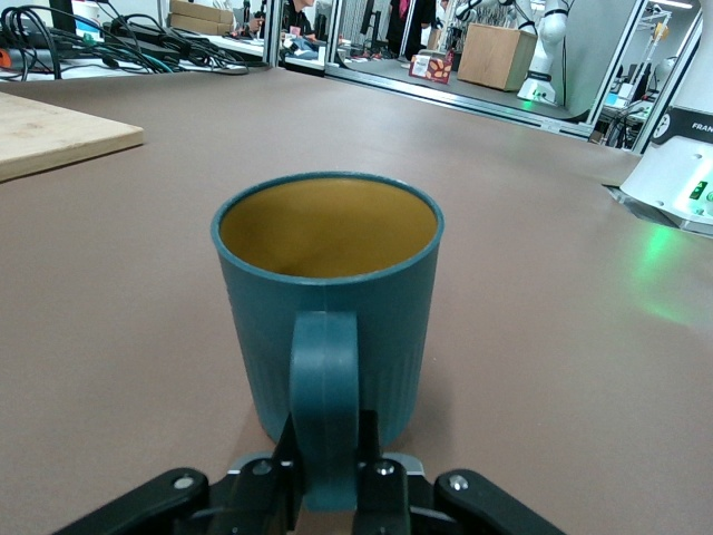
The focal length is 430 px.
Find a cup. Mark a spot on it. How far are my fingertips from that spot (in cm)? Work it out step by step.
Where the fingertips would meet: at (332, 435), depth ~ 16.4 cm
Cup: at (328, 255), depth ~ 19.7 cm
Ahead = object depth - fingertip depth = 19.7 - 16.4 = 3.3 cm
Right of the fingertips ~ -0.4 cm
Down from the fingertips ~ -7.0 cm
Total distance = sqrt(ahead**2 + right**2 + down**2) = sqrt(3.3**2 + (-0.4)**2 + (-7.0)**2) = 7.7 cm
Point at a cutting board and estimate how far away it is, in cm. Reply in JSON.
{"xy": [42, 136], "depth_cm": 40.5}
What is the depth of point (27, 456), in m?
0.157
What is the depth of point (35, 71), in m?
0.701
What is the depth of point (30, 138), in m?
0.397
